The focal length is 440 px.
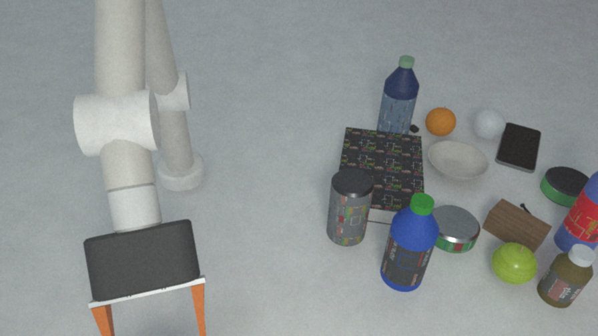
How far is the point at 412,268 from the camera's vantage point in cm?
62.4

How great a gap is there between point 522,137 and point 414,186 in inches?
13.53

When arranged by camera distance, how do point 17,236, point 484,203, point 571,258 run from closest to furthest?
point 571,258
point 17,236
point 484,203

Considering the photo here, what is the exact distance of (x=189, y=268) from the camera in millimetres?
450

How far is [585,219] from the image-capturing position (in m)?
0.677

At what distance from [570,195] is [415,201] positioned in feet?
1.299

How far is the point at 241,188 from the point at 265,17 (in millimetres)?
819

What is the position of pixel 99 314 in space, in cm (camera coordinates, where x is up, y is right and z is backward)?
(-14.8, -20.2, -44.0)

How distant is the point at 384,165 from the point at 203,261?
377 mm

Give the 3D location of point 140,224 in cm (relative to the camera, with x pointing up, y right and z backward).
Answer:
(-5.7, -16.0, -44.1)

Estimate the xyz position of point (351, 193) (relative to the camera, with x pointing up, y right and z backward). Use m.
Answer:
(-0.037, 0.078, -0.648)

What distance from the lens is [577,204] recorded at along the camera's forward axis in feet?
2.256

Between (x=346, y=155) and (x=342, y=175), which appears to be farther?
(x=346, y=155)

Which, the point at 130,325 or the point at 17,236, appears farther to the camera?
the point at 17,236

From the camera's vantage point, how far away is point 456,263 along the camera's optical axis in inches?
27.83

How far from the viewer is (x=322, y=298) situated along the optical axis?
651mm

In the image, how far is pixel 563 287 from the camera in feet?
2.039

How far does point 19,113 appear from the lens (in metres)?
0.994

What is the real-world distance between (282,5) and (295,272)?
1.119 metres

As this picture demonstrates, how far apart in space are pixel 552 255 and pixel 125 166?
675 millimetres

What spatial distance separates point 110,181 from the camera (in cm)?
44.2

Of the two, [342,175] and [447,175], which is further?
[447,175]

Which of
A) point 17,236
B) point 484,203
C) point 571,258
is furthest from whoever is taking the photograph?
point 484,203
